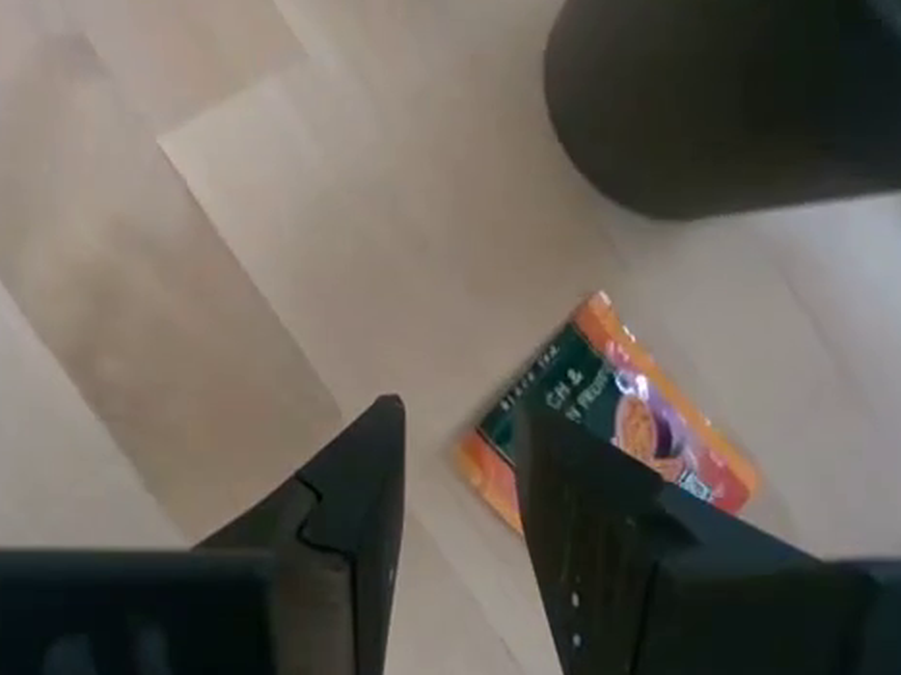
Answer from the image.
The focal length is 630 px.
Question: my fingertips and the orange sachet at (616, 413), less than 50 mm apart?
A. No B. Yes
Answer: A

